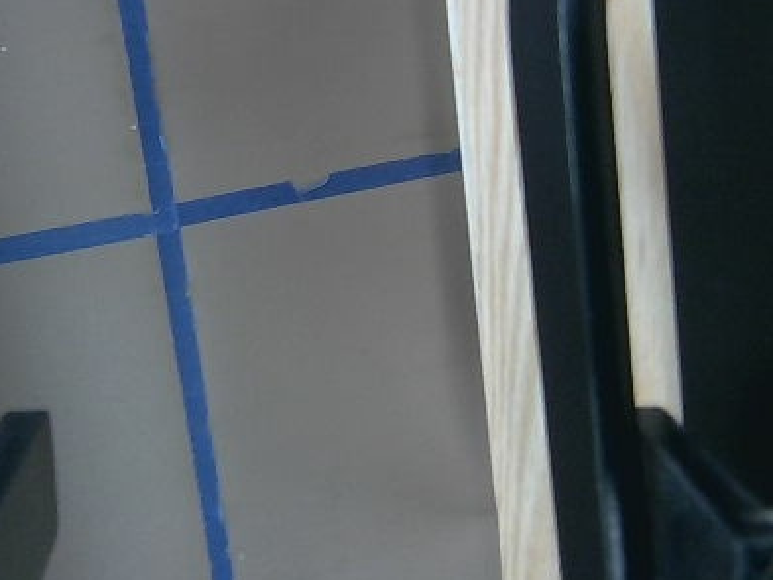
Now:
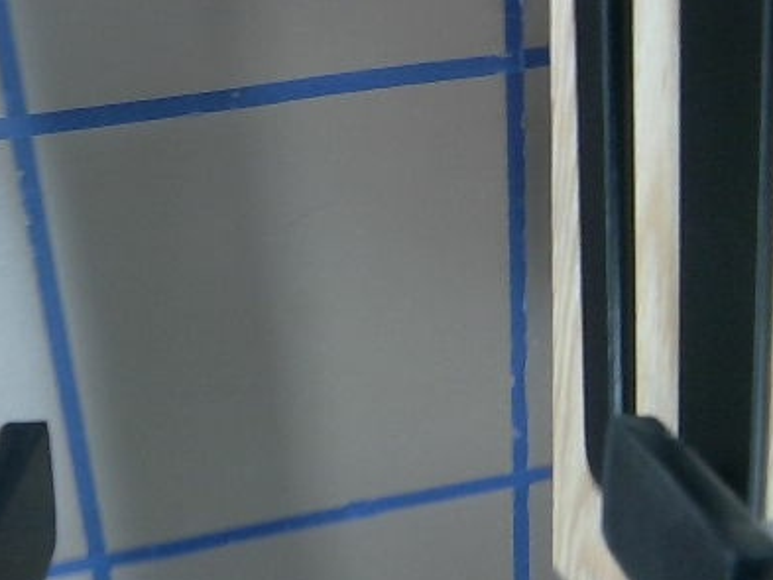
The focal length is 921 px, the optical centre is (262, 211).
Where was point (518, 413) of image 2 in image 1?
out of view
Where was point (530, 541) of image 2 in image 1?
out of view
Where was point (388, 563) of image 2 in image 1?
out of view
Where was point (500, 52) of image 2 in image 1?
[147, 209]
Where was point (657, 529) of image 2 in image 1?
on the gripper
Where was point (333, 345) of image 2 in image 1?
out of view
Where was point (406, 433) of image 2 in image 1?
out of view
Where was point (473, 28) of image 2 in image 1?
[105, 183]
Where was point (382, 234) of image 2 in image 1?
hidden
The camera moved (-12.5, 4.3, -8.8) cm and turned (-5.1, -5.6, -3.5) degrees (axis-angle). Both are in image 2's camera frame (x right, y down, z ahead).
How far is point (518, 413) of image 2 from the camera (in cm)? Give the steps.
Same point in image 1: out of view, so can't triangulate
Depth: about 51.0 cm
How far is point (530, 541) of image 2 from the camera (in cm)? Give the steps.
Same point in image 1: out of view, so can't triangulate
Depth: about 53.7 cm
